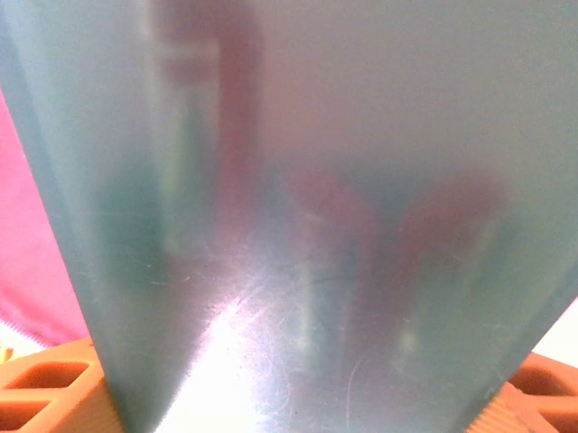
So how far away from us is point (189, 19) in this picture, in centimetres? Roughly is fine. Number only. 4
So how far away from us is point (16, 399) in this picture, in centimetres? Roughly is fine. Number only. 6
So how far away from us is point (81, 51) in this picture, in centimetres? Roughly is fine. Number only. 4
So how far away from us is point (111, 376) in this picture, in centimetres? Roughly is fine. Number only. 6
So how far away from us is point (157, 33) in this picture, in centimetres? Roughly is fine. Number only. 4
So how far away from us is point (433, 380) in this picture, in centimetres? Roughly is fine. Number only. 6
